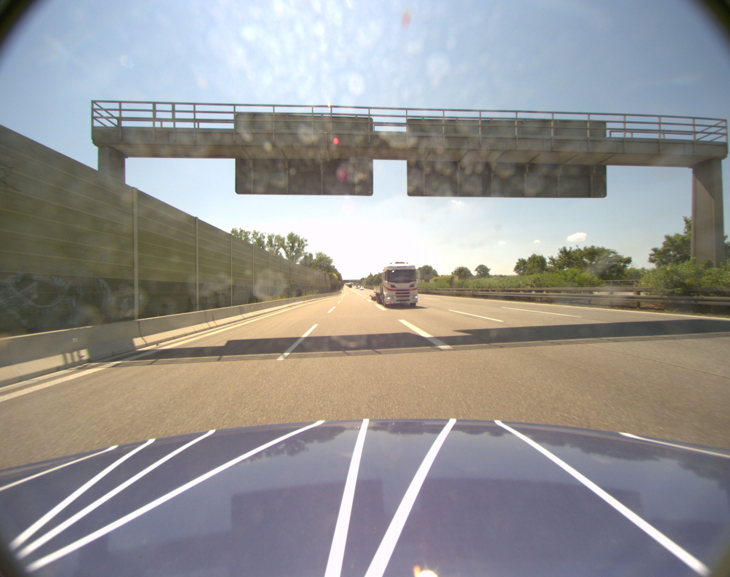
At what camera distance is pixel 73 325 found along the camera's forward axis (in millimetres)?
7739

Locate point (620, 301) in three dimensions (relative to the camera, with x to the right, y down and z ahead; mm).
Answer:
(13384, 518, 13520)

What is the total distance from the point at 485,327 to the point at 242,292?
1718cm

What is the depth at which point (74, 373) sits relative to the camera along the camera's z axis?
230 inches

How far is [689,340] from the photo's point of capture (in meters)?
6.86

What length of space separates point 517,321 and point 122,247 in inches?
625

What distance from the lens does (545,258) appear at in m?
48.7

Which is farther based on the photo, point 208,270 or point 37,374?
point 208,270

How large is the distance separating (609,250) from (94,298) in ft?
176

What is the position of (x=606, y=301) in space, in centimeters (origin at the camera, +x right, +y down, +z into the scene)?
(1335, 59, 1427)

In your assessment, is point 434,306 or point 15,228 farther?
point 434,306

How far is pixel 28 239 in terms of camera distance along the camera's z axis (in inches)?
263

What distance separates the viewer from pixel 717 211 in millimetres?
10810

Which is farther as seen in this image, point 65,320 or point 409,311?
point 409,311

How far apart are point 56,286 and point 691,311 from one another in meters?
23.4

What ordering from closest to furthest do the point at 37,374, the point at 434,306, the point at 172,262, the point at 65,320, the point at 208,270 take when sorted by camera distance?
the point at 37,374 → the point at 65,320 → the point at 172,262 → the point at 208,270 → the point at 434,306

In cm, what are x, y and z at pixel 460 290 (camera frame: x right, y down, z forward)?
(1252, -19, 3404)

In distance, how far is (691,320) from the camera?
992cm

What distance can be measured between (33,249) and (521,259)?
6540cm

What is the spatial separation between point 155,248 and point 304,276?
29.2m

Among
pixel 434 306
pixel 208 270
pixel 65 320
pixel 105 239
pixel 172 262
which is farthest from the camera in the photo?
pixel 434 306

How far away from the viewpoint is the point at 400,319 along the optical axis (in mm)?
13388

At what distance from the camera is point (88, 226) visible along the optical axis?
26.8ft
